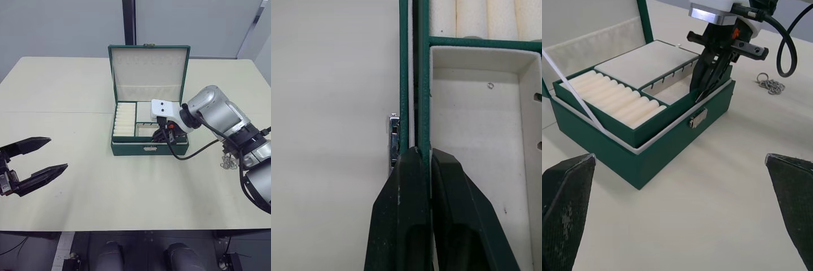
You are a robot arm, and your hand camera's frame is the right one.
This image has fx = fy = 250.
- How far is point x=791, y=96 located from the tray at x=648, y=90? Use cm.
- 28.1cm.
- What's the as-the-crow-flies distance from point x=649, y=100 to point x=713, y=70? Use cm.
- 8.9cm.
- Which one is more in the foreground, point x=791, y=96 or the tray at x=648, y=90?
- The tray at x=648, y=90.
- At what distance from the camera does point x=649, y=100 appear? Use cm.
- 31.3cm.
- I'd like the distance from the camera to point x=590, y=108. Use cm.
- 28.0cm.
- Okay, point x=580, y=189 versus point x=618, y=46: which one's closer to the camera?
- Point x=580, y=189.
